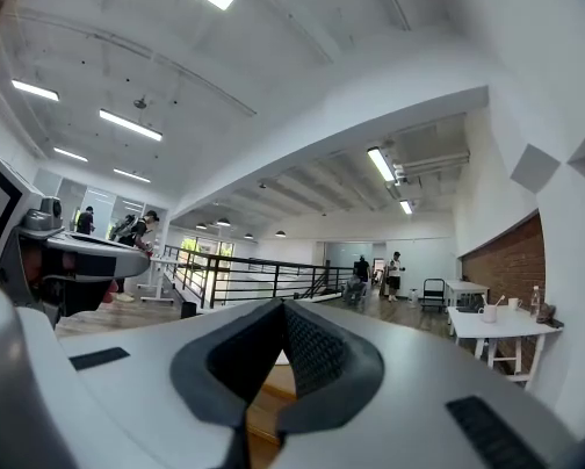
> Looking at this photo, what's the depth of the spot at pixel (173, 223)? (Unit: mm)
Looks like 5628 mm.
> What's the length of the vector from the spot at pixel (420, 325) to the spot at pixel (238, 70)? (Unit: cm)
~517.7 cm
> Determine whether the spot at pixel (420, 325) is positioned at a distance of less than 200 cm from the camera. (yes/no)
no
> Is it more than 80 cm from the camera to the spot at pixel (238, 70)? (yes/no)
yes
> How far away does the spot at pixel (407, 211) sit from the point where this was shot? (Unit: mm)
I'd estimate 4829 mm.
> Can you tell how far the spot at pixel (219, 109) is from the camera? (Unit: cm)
It's roughly 257.4 cm from the lens.
